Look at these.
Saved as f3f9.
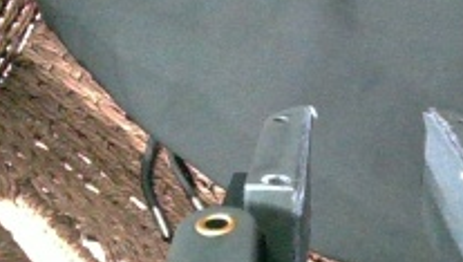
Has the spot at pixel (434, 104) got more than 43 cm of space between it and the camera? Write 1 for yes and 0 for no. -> 0
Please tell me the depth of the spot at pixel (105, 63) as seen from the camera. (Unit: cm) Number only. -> 27.3
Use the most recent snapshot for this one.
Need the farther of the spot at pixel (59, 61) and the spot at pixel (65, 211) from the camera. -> spot at pixel (59, 61)
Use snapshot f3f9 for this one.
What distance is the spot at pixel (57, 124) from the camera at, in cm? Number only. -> 33.7
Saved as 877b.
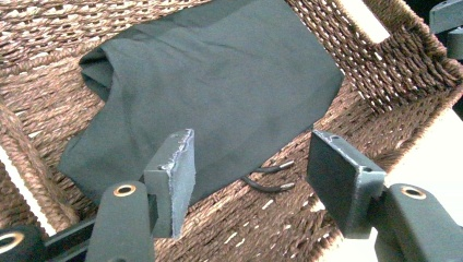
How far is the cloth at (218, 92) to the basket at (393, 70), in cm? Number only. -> 23.1
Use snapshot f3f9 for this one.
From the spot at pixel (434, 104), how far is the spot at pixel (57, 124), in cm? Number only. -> 24.6
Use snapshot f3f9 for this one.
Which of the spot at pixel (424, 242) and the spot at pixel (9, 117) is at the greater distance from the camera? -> spot at pixel (9, 117)
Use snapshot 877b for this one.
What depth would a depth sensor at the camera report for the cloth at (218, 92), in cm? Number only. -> 22.0
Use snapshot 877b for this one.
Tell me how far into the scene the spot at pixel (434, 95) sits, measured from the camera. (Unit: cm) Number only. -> 26.3
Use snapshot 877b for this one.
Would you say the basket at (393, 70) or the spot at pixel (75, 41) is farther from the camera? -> basket at (393, 70)
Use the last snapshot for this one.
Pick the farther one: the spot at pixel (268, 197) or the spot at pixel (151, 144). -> spot at pixel (268, 197)
